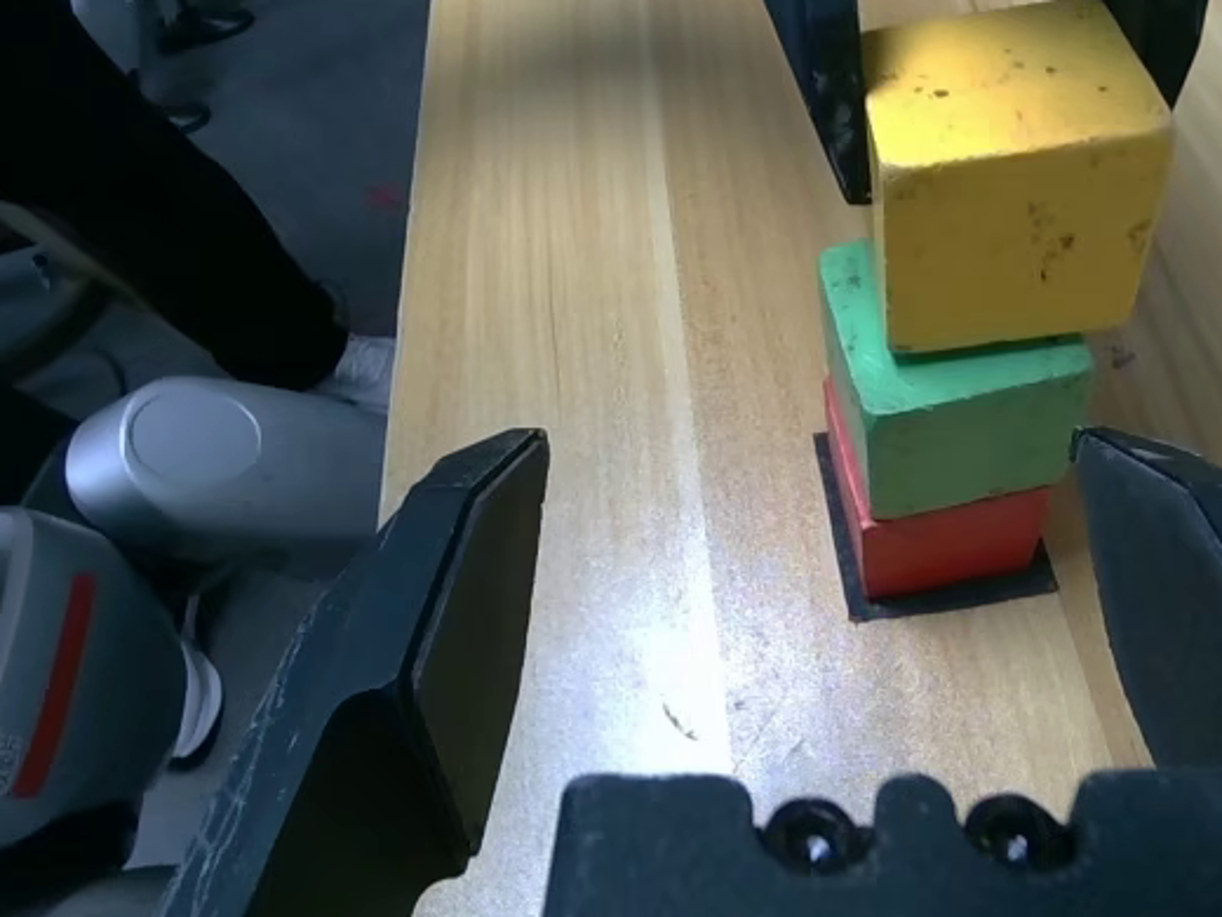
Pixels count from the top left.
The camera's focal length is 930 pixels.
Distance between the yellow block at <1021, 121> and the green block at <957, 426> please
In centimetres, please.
Around 5.6 cm.
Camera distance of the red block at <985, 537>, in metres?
Around 0.198 m.
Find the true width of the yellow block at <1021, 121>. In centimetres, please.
Around 4.1 cm.
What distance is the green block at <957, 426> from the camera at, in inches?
Around 6.5 in.
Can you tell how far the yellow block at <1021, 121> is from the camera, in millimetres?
Around 129 mm.
